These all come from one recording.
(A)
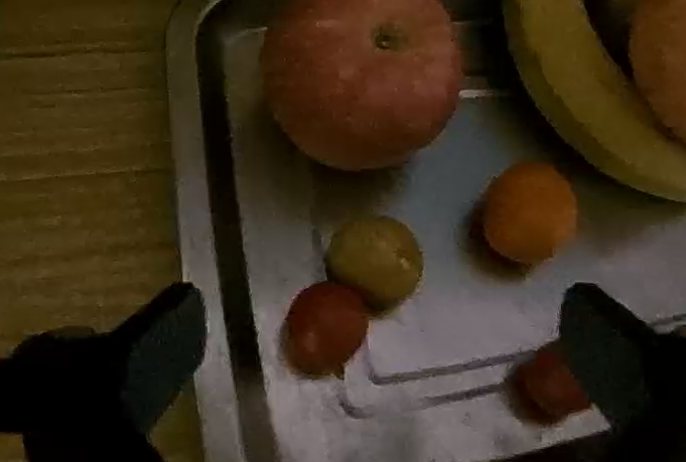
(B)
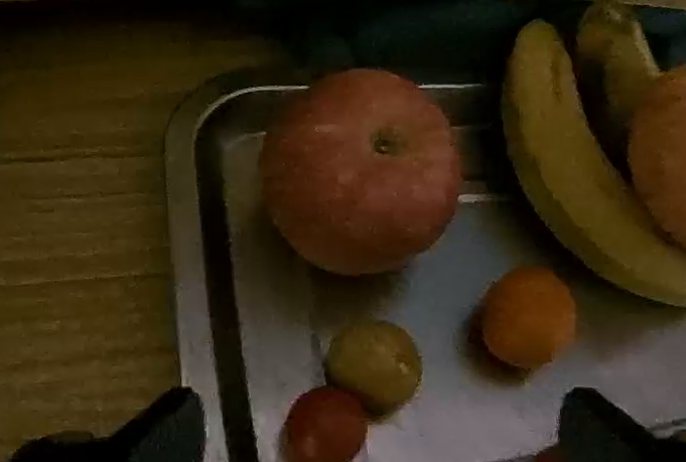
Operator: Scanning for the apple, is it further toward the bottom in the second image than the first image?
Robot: yes
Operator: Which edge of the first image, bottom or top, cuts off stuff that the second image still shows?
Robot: top
